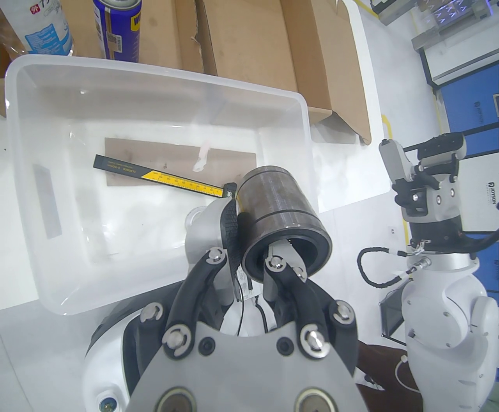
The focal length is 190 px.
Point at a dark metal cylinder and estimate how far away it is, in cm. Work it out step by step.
Location: (278, 210)
Edge pixels: (238, 228), (317, 216)
Size in the image = sqrt((317 - 238)^2 + (228 - 216)^2) = 80 px
Real size ≈ 5.0 cm
Depth = focal length * real size / size in the image = 190 * 5.0 / 80 = 11.9 cm
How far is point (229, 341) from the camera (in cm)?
6.1
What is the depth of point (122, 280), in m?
0.228
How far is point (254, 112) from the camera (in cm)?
26.2
